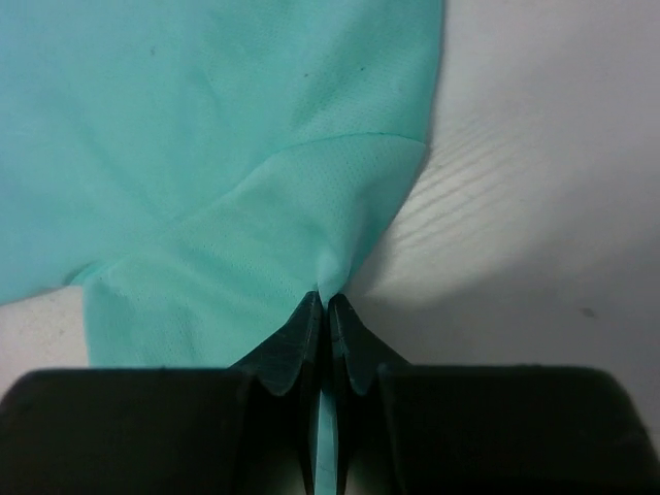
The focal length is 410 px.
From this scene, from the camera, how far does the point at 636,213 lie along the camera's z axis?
111mm

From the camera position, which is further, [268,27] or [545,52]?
[268,27]

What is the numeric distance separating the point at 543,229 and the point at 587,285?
20 mm

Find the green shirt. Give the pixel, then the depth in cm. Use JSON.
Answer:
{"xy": [207, 135], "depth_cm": 18.6}

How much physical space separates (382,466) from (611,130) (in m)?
0.118

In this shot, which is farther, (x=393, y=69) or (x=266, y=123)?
(x=266, y=123)

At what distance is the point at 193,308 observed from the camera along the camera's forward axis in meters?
0.193

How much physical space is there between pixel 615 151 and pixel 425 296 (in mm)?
69

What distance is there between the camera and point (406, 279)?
0.141m

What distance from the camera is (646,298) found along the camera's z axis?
112mm

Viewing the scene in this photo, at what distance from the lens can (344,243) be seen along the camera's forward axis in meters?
0.152

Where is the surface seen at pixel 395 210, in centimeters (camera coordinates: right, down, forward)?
(2.4, -1.3, 14.7)

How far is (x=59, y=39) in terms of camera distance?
0.738 ft

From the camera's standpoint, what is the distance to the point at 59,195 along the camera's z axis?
0.775ft

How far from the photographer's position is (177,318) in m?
0.197

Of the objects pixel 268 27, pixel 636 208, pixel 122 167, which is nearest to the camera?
pixel 636 208

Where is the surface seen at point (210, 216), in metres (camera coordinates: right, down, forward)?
(-0.053, -0.014, 0.183)

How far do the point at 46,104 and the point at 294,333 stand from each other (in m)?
0.233
